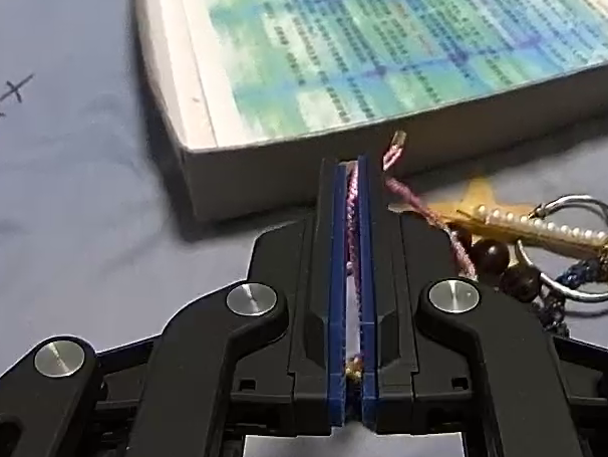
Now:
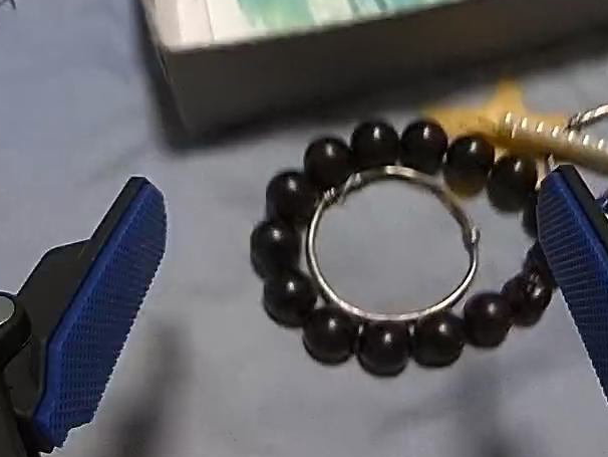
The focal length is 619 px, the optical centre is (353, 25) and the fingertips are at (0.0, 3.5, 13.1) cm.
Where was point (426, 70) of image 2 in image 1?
[408, 169]
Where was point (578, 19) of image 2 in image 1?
[541, 121]
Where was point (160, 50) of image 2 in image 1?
[180, 151]
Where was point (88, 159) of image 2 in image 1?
[108, 246]
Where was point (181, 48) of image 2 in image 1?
[199, 151]
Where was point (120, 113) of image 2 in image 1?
[135, 205]
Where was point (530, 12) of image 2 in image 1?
[499, 117]
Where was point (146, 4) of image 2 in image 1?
[161, 107]
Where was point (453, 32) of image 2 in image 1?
[432, 136]
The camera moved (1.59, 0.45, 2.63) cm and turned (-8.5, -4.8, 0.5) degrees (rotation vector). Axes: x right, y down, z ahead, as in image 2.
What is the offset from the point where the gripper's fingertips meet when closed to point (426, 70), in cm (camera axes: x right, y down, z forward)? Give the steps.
Match in image 1: (408, 169)
Lens distortion: small
Corrected for the turn = (408, 169) rotated by (8.5, 4.8, -0.5) degrees = (460, 75)
Disparity in x = 460 - 426 = 34 px
Pixels from centre = 460 - 353 = 107 px
Depth = (focal length · move right - pixels from centre · move ahead) / disparity = (619 · 1.59 - 107 · 2.63) / 34 = (984.21 - 281.41) / 34 = 702.8 / 34 = 20.7 cm
Right of the camera = (x - centre x) · depth / focal length = (426 - 353) · 20.7 / 619 = 2.4 cm
Down from the camera = (y - centre y) · depth / focal length = (70 - 25) · 20.7 / 619 = 1.5 cm
Offset = (right, down, depth) - fingertips = (2.4, 1.5, 20.7) - (0.0, 3.5, 13.1) = (2.4, -2.0, 7.6) cm
Between the fingers? no
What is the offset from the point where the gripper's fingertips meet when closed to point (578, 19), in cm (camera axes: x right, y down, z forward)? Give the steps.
Match in image 1: (541, 121)
Lens distortion: too large to triangulate
Estimated depth ≈ 20.7 cm
Right of the camera ≈ 7.9 cm
Down from the camera ≈ -0.2 cm
Offset = (right, down, depth) - fingertips = (7.9, -0.2, 20.7) - (0.0, 3.5, 13.1) = (7.9, -3.7, 7.6) cm
Between the fingers? no
